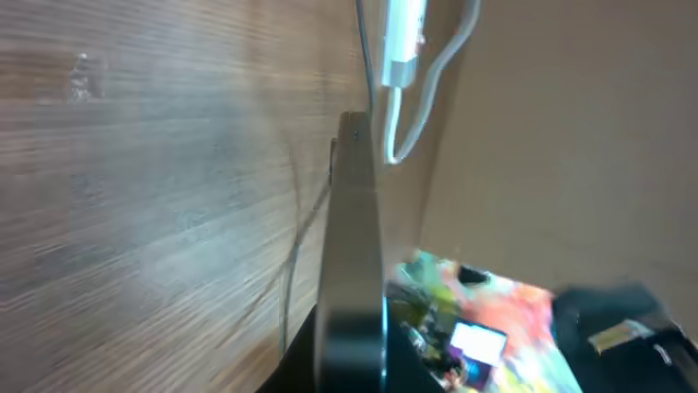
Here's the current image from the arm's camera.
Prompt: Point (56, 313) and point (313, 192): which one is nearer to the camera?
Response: The closer one is point (56, 313).

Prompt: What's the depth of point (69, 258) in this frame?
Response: Depth: 5.9 inches.

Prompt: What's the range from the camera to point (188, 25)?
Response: 6.6 inches or so.

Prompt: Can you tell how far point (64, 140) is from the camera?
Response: That's 5.3 inches.

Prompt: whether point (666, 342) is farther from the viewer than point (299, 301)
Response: no

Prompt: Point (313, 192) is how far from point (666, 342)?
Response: My estimate is 10.8 inches.

